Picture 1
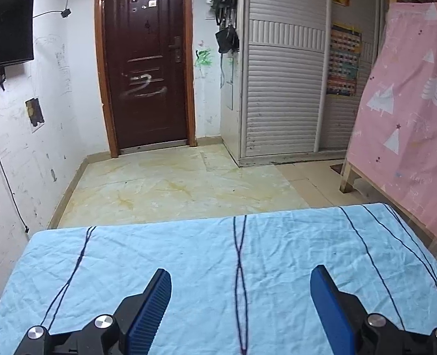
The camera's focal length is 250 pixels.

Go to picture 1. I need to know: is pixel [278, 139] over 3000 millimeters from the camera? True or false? False
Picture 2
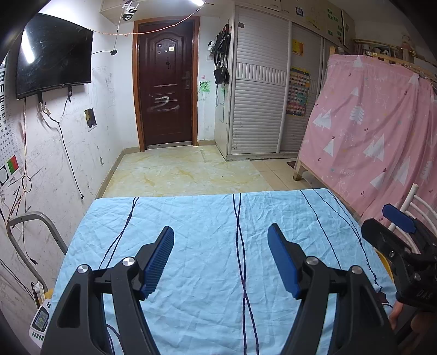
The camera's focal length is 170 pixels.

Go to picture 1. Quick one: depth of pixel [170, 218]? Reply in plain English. It's roughly 1558 millimeters from the lens.
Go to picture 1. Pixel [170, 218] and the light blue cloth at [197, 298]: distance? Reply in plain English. About 1370 millimeters apart.
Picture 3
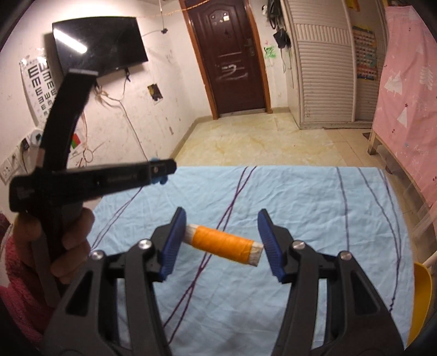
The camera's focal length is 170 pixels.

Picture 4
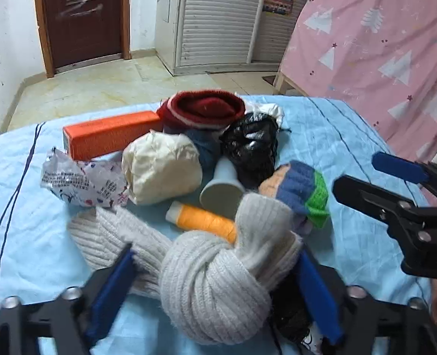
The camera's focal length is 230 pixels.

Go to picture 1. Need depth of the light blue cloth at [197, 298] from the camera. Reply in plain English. 225 millimeters or so.
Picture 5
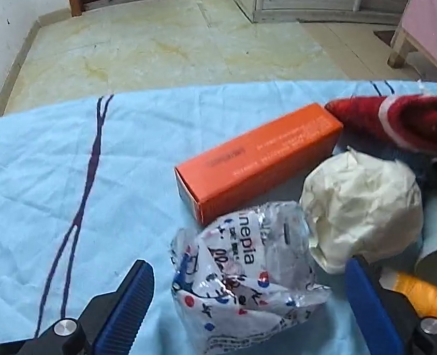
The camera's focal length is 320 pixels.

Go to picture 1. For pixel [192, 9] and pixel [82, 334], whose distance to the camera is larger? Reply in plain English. It would be pixel [192, 9].
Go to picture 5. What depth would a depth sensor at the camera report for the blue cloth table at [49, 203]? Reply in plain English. Approximately 159 millimeters.
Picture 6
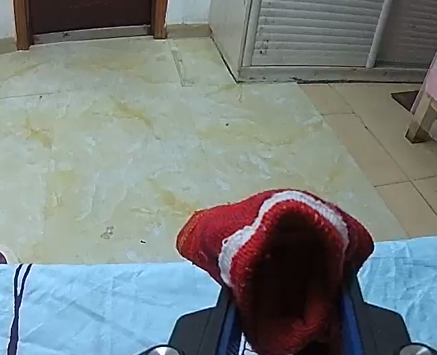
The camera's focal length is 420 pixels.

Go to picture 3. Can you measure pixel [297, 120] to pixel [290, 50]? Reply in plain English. 852 millimeters
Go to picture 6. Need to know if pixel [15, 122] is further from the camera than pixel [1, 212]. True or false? True
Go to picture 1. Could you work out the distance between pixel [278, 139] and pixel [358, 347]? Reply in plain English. ~2133 millimeters
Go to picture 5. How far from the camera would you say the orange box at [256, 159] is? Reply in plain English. Approximately 148 millimeters.
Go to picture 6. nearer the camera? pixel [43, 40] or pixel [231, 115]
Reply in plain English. Going with pixel [231, 115].
